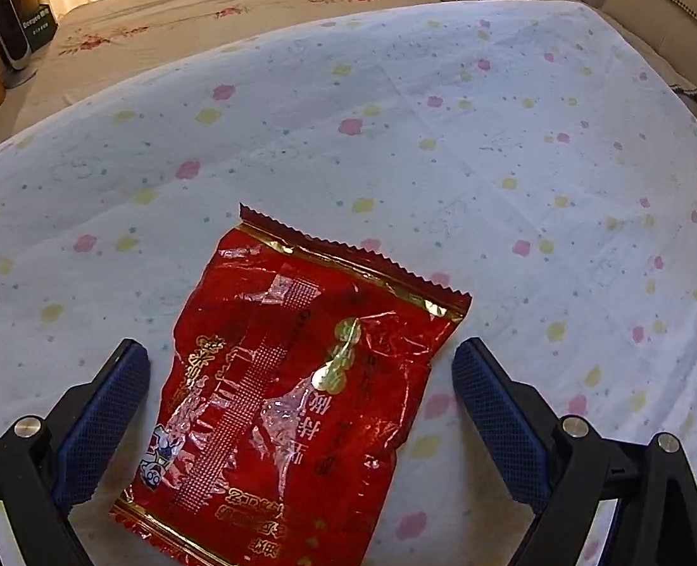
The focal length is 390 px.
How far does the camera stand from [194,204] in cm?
13.1

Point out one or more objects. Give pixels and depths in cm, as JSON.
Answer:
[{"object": "red snack wrapper", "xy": [301, 394], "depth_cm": 10.5}]

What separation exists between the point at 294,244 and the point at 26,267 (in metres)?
0.105

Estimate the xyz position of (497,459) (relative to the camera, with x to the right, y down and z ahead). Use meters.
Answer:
(0.039, 0.045, 0.087)

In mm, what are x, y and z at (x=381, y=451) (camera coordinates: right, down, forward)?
(10, 46, 100)

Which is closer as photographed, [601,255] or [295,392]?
[295,392]

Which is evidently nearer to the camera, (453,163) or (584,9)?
(453,163)

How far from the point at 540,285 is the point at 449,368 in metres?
0.052

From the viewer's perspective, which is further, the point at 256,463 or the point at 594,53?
the point at 594,53

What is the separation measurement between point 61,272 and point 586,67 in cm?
33.3

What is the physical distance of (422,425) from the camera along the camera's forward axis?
11.2cm

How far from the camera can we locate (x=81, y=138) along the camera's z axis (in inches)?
4.96

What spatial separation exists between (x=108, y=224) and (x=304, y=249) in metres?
0.074

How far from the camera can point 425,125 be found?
0.162m

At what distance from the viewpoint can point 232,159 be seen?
0.139 m

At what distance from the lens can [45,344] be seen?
0.344ft

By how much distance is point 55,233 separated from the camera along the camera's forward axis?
117 mm

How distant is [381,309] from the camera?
0.118 meters
